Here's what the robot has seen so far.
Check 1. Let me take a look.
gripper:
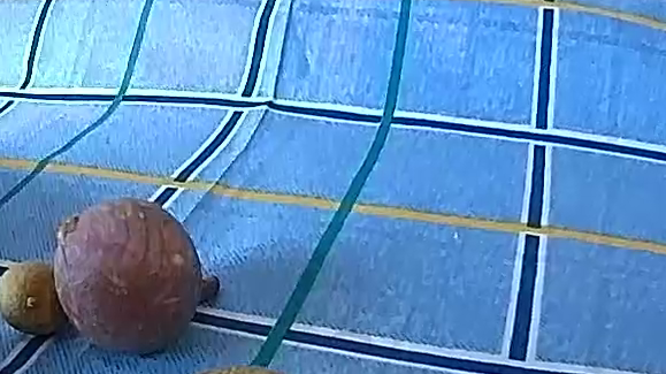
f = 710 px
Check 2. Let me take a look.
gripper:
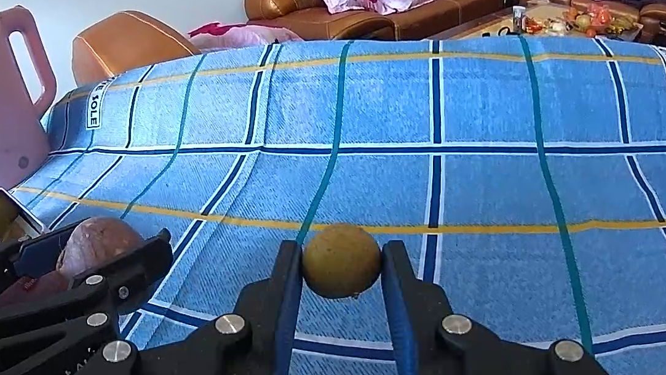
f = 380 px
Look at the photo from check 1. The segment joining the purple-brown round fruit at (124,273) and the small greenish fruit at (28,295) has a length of 4.5cm.
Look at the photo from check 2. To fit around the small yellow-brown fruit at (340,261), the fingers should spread 2.3cm.
